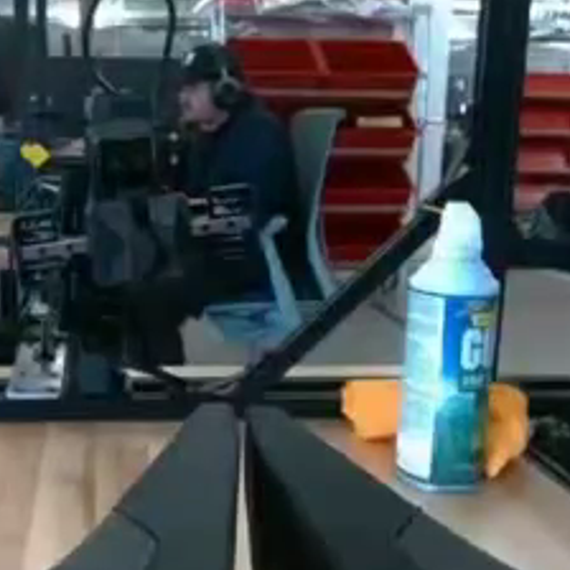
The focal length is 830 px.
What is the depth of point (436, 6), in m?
5.01
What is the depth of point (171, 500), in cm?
7.6
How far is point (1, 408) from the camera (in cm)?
76.9
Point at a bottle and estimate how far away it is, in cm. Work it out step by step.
Location: (444, 377)
Endpoints: (438, 486), (462, 202)
Size in pixels = √((462 − 438)² + (486 − 202)²) = 285 px
Real size ≈ 21.7 cm
Depth = focal length × real size ÷ size in pixels = 830 × 21.7 ÷ 285 = 63.2 cm
